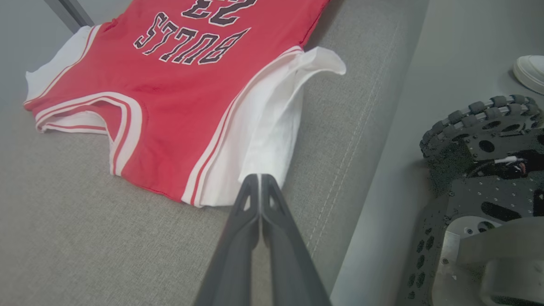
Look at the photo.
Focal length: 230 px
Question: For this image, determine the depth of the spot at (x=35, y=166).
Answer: 20.9 cm

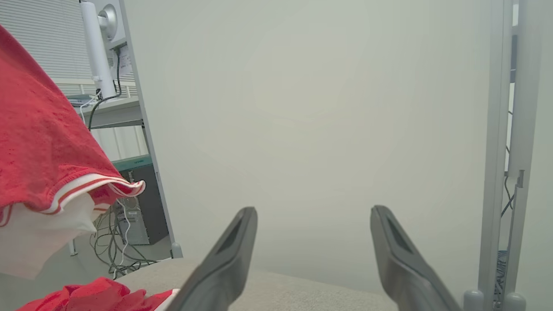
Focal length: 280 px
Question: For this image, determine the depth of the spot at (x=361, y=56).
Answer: 58.5 cm

